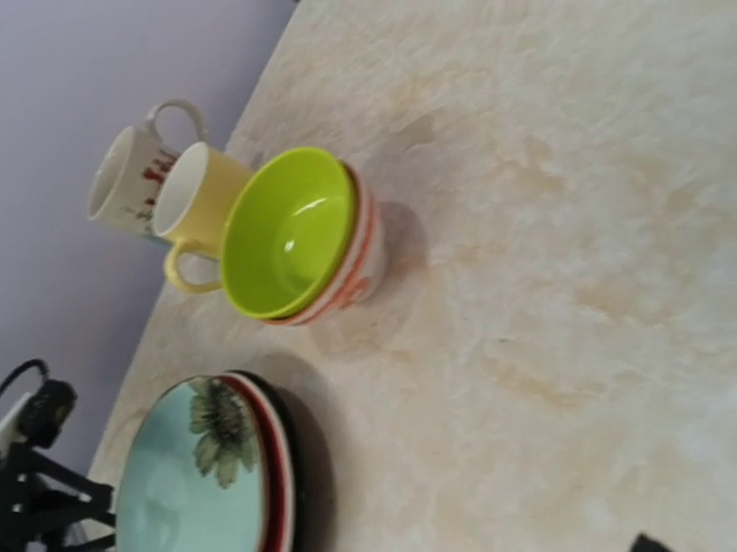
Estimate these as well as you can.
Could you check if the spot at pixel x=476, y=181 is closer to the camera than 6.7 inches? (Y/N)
N

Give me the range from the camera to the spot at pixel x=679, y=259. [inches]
~9.8 inches

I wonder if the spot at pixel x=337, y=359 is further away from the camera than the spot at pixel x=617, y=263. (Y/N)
Y

